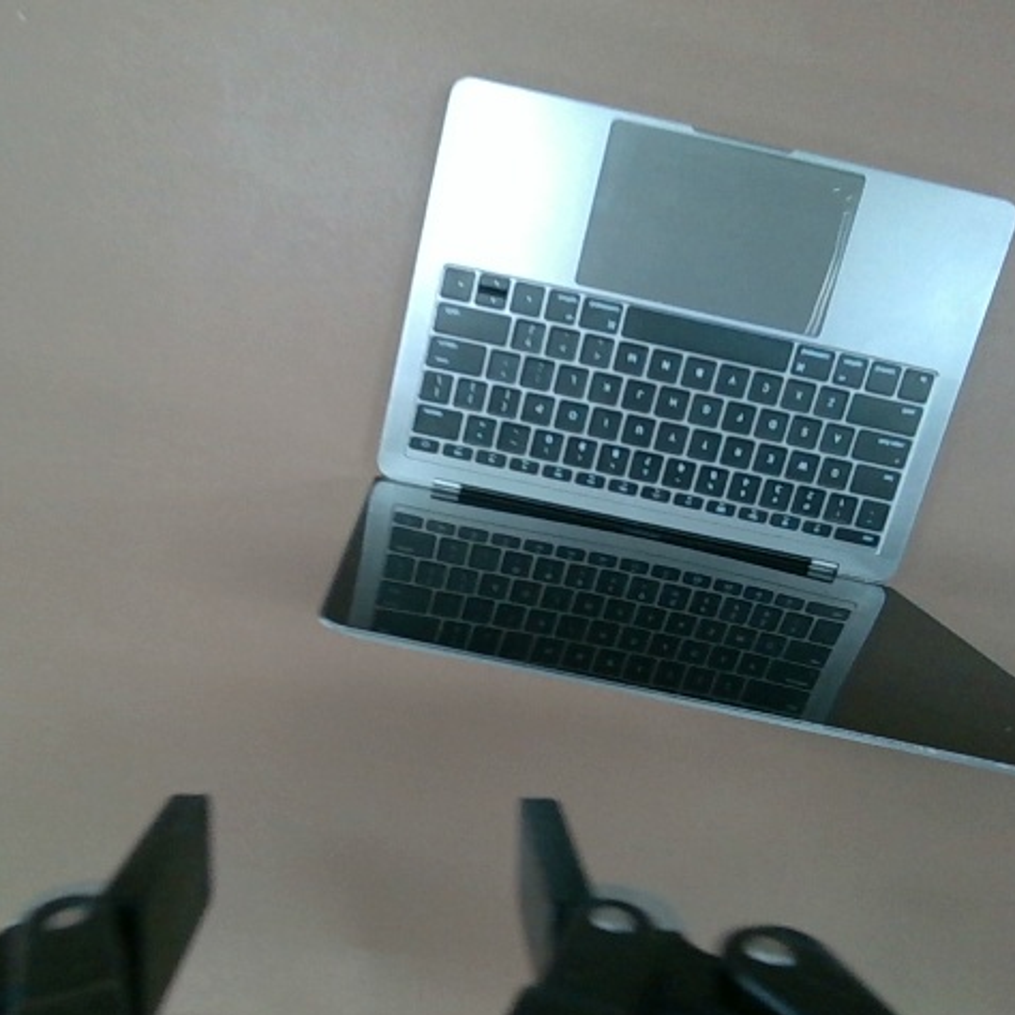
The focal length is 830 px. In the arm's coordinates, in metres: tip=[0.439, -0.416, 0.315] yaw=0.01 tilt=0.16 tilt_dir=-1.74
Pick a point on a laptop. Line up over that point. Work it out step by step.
Laptop: pixel (688, 337)
Going straight down, the gripper lands at: (397, 603)
Error right in the image ≈ 0.150 m
Error up in the image ≈ 0.085 m
Image right, in the arm's axes = (cos(yaw), sin(yaw)) = (cos(0.01), sin(0.01)) = (1.000, 0.010)
Image up, in the arm's axes = (-sin(yaw), cos(yaw)) = (-0.010, 1.000)
Move = error right · image right + error up · image up = 0.150 · (1.000, 0.010) + 0.085 · (-0.010, 1.000) = (0.149, 0.087) m
New position = tip + move = (0.439, -0.416) + (0.149, 0.087) = (0.588, -0.329) m
Distance to move = √(0.149² + 0.087²) = 0.173 m
Lined up before the move (within 0.02 m)? 0.173 ≥ 0.02, so no
